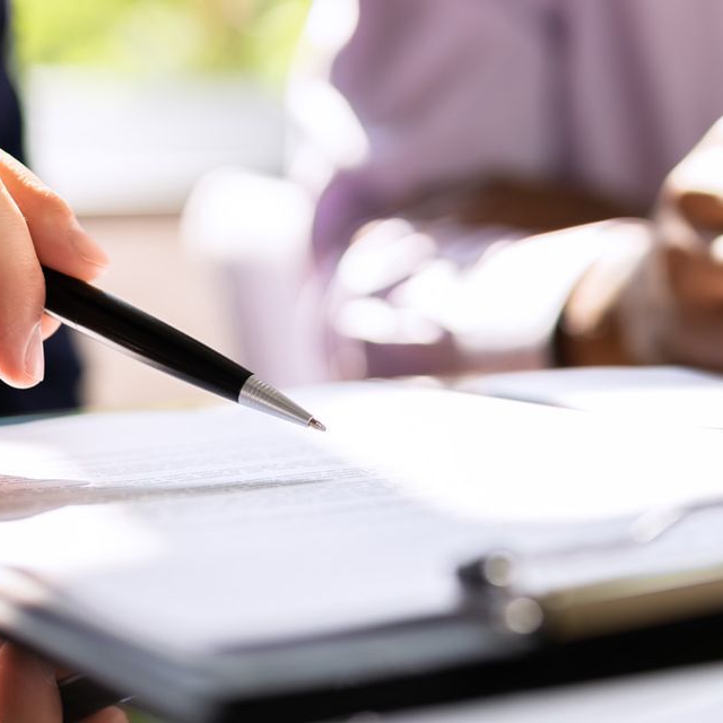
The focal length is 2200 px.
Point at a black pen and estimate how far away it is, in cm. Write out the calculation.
Pixel: (163, 346)
Edges: (43, 285), (328, 428)
Span in pixels = sqrt((328 - 43)^2 + (428 - 285)^2) = 319 px
Actual span ≈ 9.0 cm
Depth = focal length * actual span / span in pixels = 2200 * 9.0 / 319 = 62.1 cm
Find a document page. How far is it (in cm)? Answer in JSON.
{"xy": [345, 502], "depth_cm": 52.0}
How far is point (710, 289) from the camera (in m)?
0.868
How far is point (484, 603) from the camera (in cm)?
42.5
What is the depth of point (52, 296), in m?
0.626
